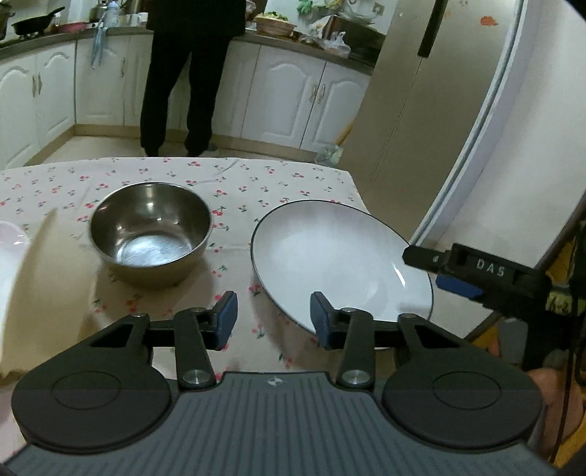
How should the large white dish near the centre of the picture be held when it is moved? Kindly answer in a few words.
Firmly by the rim, kept steady.
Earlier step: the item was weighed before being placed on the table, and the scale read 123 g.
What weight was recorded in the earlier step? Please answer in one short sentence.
The recorded weight was 123 g.
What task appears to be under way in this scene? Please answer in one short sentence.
Dishes on a kitchen table appear to be being handled with a gripper.
What distance separates the steel bowl at [151, 233] from pixel [266, 180]? Round it. Reply in plain English.
About 19 centimetres apart.
At what distance from the camera does pixel [78, 81] appear? Round it. Reply in plain English.
120 centimetres, roughly.
How far away from the viewer does pixel [266, 180] sit? Round it. Reply in plain English.
About 39 centimetres.
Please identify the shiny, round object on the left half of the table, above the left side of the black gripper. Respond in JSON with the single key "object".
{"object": "metal bowl"}
The cherry-print desk at [256, 182] or the steel bowl at [151, 233]: which one is nearer the camera? Reply in plain English.
The steel bowl.
